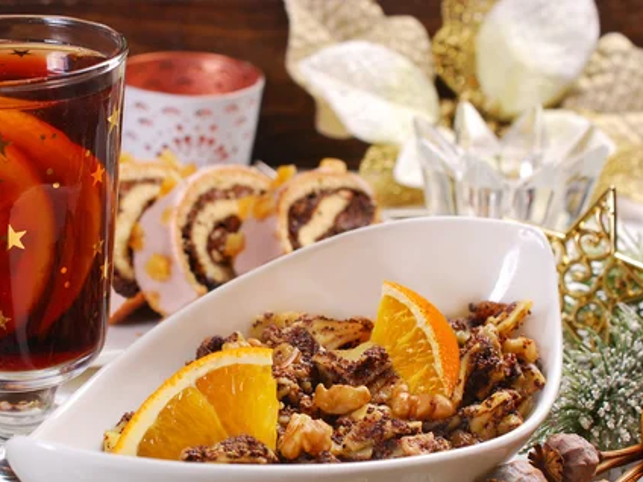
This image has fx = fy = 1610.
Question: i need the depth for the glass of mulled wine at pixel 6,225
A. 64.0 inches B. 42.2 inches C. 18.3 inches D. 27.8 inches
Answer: C. 18.3 inches

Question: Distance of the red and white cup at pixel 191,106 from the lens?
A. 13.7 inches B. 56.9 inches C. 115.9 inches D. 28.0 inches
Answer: D. 28.0 inches

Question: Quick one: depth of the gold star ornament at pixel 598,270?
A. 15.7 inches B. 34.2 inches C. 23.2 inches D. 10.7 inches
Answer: C. 23.2 inches

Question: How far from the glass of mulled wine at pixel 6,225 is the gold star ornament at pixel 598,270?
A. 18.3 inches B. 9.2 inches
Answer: B. 9.2 inches

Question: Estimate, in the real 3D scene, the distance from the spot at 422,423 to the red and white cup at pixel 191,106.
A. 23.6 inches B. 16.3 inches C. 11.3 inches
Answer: C. 11.3 inches

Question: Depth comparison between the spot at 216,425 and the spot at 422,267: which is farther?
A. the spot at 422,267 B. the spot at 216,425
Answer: A. the spot at 422,267

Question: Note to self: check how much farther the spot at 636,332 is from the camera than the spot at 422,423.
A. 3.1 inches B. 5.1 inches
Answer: A. 3.1 inches

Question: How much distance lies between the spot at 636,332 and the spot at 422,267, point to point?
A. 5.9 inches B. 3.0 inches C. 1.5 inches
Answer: B. 3.0 inches

